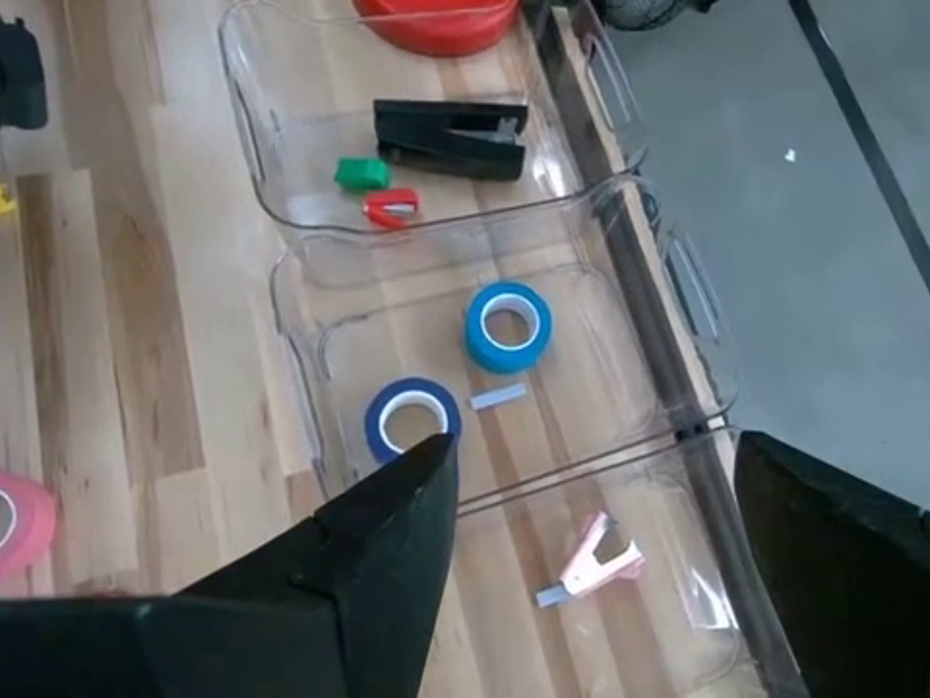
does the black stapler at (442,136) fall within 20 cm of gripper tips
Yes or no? no
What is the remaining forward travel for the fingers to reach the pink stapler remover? about 24.7 cm
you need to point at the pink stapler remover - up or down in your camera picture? down
